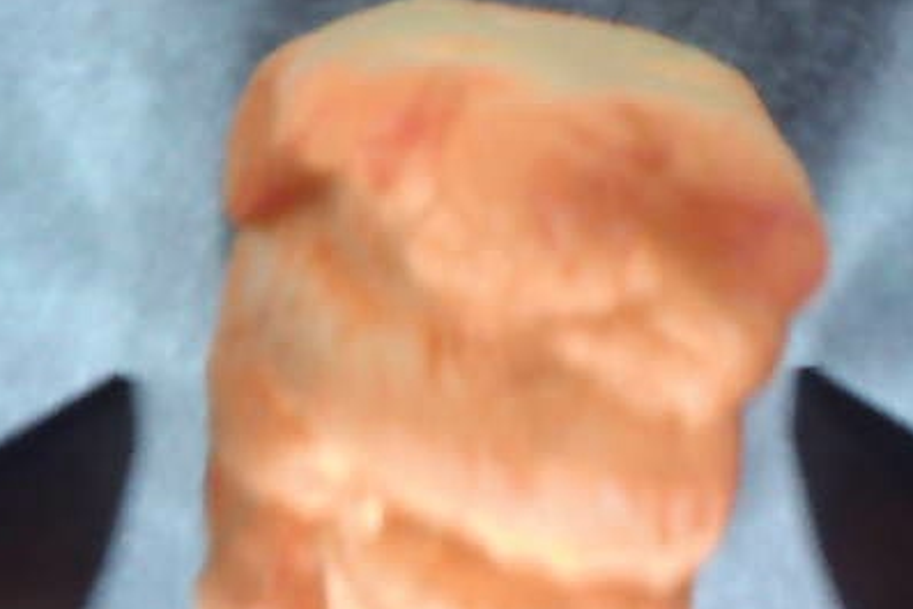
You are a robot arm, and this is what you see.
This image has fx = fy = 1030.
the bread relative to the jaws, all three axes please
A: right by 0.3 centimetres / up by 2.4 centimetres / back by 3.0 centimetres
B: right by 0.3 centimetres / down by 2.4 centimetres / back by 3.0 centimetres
A

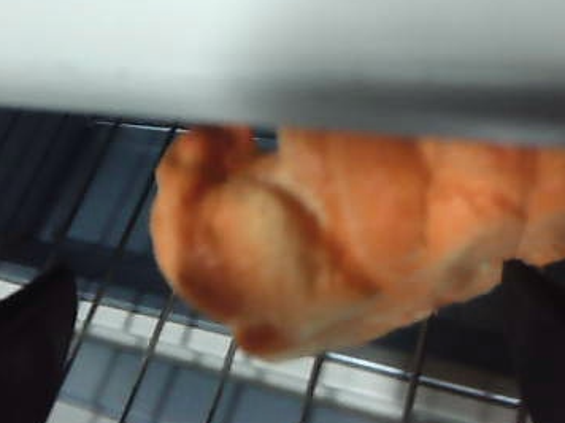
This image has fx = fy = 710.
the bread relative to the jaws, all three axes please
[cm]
Right by 1.8 centimetres / up by 0.3 centimetres / forward by 1.5 centimetres

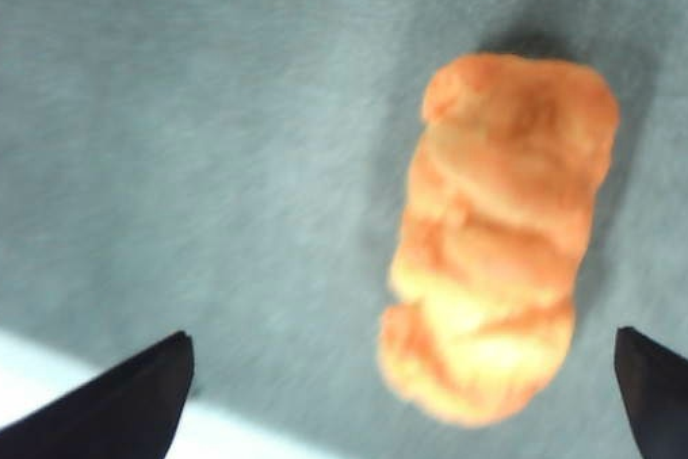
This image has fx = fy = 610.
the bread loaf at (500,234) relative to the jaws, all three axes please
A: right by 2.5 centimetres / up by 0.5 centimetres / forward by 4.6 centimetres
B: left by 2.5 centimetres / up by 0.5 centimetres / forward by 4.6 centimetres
A

